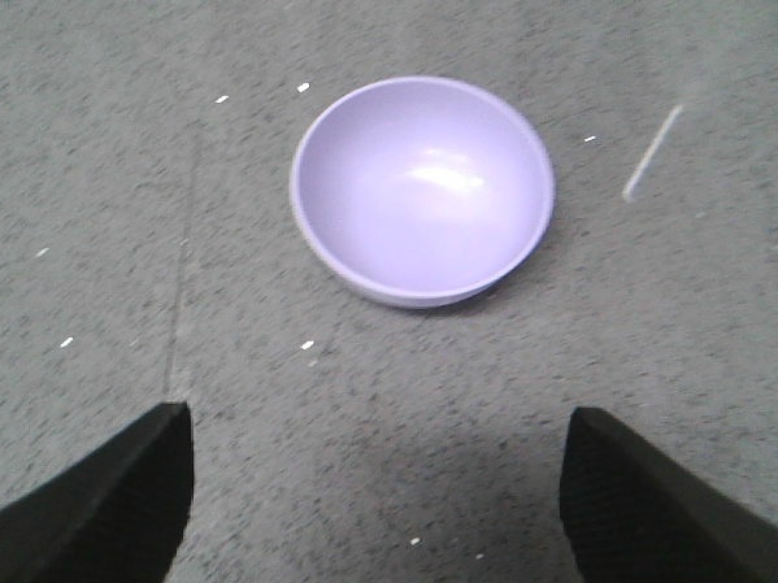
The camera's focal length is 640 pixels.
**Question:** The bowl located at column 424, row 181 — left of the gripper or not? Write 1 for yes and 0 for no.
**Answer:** 0

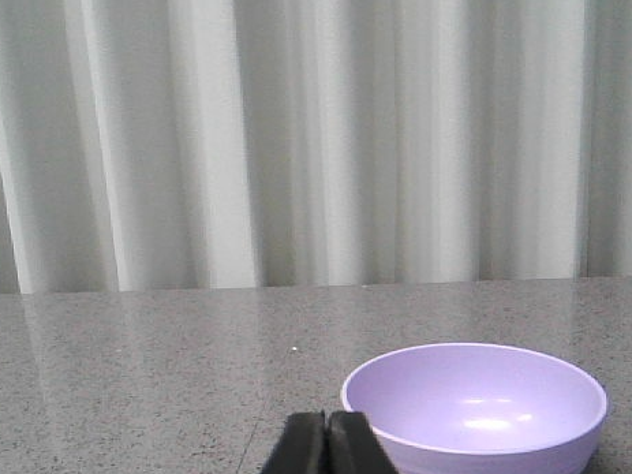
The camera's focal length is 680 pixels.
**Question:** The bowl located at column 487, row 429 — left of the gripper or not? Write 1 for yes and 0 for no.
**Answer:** 0

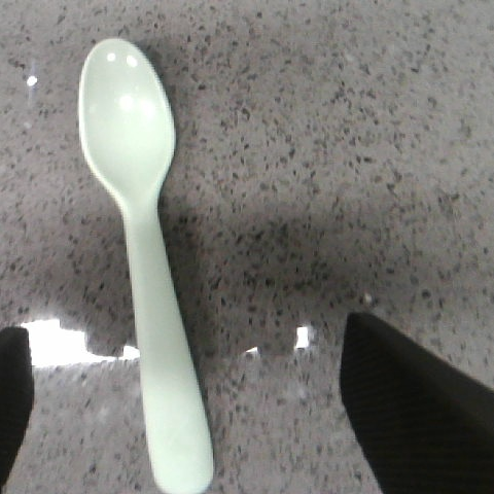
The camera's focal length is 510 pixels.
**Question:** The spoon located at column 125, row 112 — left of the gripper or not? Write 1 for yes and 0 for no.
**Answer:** 1

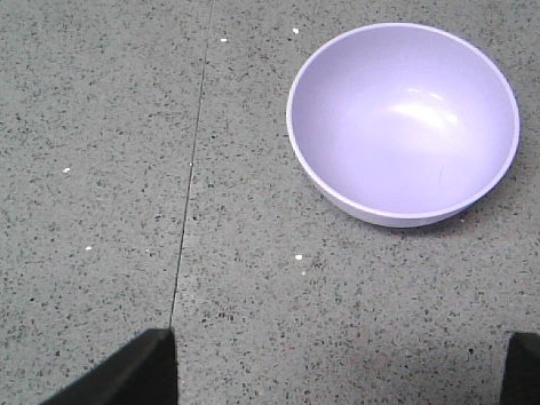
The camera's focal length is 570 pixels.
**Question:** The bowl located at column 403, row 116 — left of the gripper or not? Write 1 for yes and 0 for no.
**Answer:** 0

